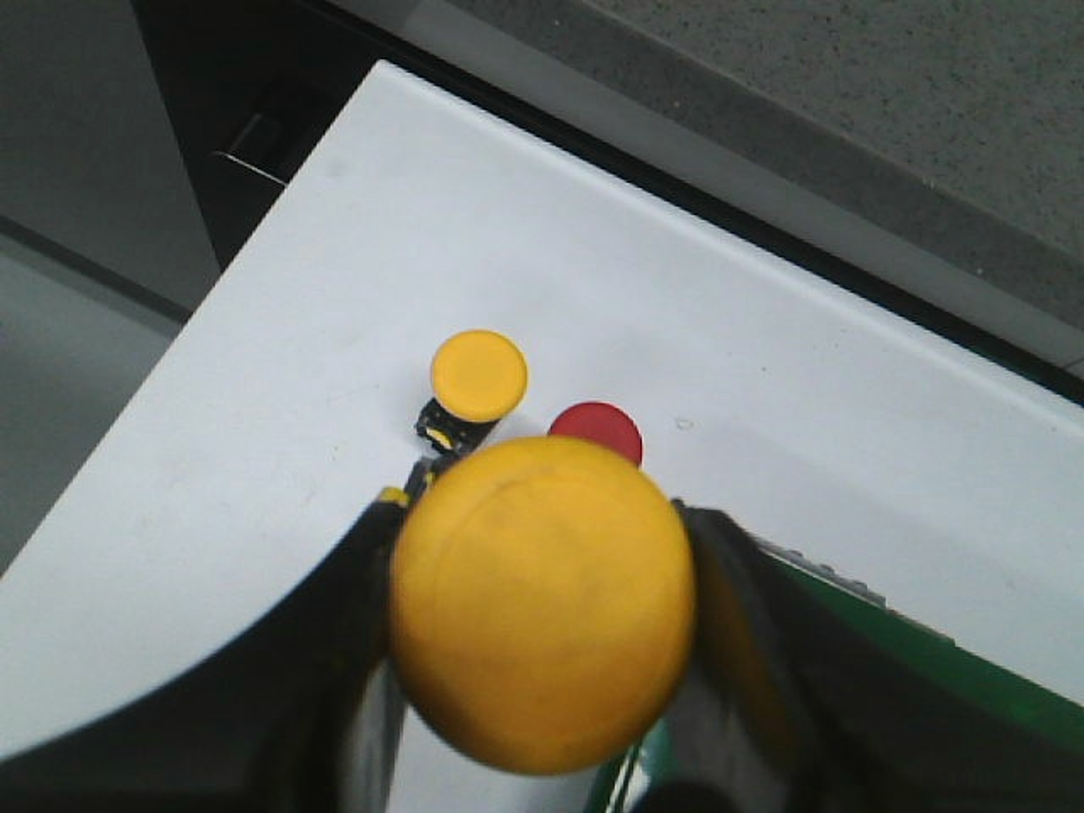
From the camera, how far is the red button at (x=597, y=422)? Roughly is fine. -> approx. 32 centimeters
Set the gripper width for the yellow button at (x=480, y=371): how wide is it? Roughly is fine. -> approx. 4 centimeters
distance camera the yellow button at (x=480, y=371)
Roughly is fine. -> approx. 32 centimeters
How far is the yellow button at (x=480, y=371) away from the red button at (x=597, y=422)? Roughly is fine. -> approx. 5 centimeters
